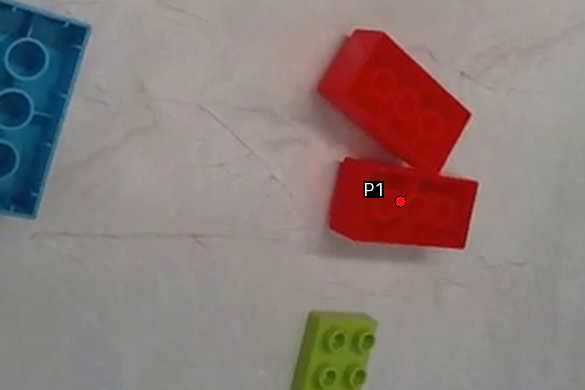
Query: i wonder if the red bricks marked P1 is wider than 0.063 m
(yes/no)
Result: no
